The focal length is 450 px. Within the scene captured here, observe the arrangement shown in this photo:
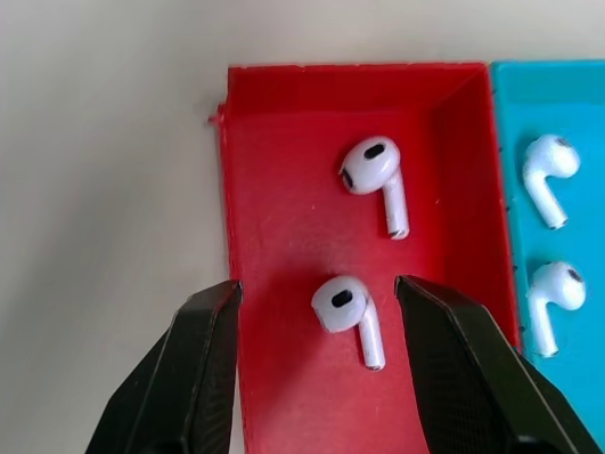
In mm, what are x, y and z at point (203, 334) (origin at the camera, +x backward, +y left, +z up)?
(-72, 16, -17)

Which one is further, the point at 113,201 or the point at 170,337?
the point at 113,201

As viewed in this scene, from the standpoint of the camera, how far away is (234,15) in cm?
15.0

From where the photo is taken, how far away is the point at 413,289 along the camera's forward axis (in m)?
0.09

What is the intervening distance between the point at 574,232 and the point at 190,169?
0.14m

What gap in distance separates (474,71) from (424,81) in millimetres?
14

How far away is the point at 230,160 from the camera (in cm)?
14.5

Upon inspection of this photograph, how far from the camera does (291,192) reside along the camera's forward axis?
0.15 meters

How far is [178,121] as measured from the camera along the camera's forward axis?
14.6cm

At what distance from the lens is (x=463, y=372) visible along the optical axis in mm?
68

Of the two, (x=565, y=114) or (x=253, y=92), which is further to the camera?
(x=565, y=114)

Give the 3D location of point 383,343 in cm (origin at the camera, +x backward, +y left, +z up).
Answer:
(-15.0, -2.7, -3.9)

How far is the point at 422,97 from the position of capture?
0.481ft

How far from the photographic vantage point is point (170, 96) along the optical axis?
0.479ft

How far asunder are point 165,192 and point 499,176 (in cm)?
10.2

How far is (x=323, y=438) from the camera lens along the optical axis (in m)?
0.14

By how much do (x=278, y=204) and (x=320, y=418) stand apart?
7.1 cm

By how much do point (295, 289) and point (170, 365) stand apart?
0.08 m

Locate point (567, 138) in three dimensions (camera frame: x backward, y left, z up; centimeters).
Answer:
(-16.8, -9.8, 3.2)

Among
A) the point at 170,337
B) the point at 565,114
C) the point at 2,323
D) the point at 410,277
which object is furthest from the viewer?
the point at 565,114

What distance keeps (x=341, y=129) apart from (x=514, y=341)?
84mm

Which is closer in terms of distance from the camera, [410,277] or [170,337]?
[170,337]

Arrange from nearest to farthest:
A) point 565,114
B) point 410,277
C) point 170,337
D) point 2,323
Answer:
point 170,337, point 410,277, point 2,323, point 565,114
